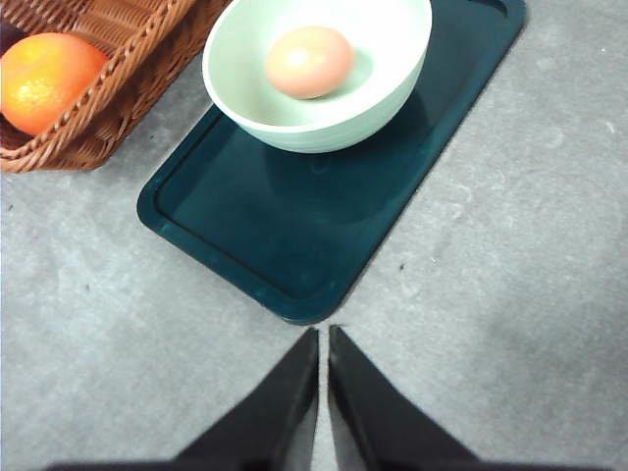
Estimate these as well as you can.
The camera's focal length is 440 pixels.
### Which of these is closer to the viewer: pixel (373, 343) or the bowl at (315, 88)? Reply in plain English.
I'd say pixel (373, 343).

### The brownish egg at (308, 62) is how far from the camera, in m? Reply in plain English.
Its depth is about 0.273m.

### What is the distance between the camera and the tray at (294, 225), in m? Reply in plain English.
The tray at (294, 225) sits about 0.273m away.

